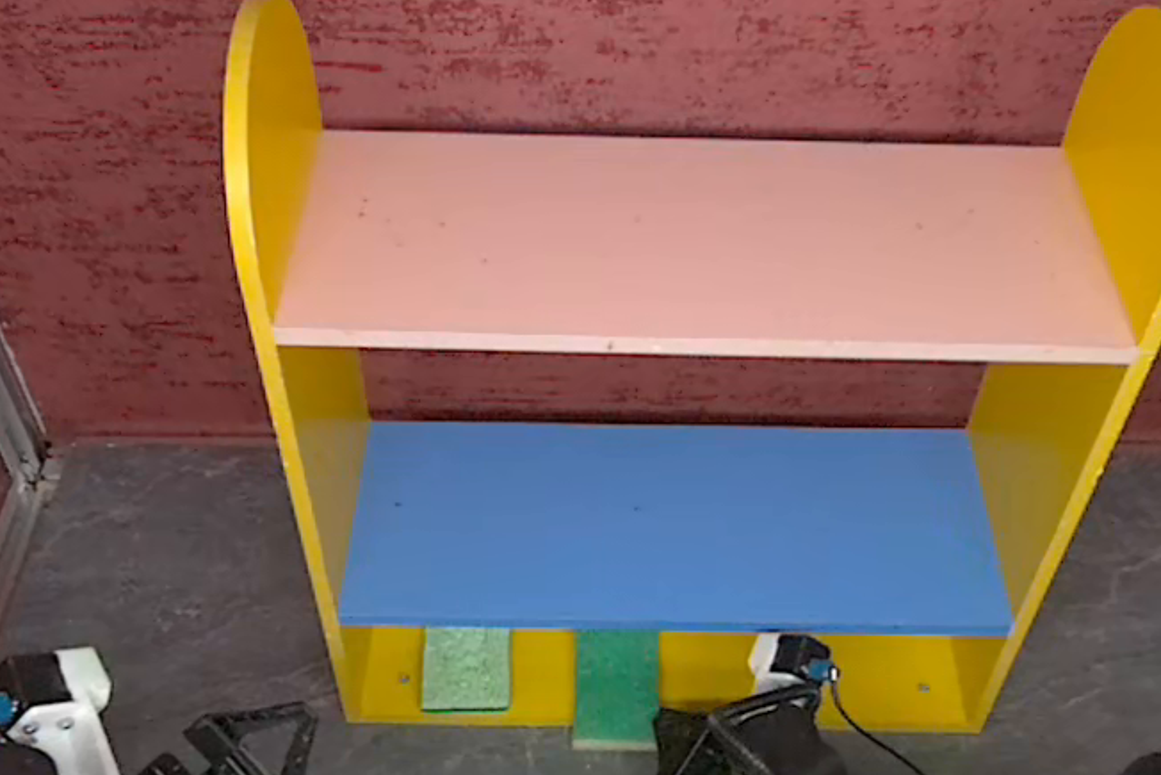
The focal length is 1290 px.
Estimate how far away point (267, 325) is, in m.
0.726
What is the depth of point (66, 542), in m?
1.167
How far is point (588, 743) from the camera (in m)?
1.006
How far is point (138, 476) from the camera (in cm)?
121.8
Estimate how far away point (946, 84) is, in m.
0.979
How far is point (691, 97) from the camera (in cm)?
98.6
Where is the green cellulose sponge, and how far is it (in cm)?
(463, 667), 103.9 cm
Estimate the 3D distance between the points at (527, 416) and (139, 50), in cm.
46.1
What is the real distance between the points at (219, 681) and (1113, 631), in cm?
76.3
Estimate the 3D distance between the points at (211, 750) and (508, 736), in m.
0.435
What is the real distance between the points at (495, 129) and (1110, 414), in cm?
50.8
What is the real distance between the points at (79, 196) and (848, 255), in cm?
65.5
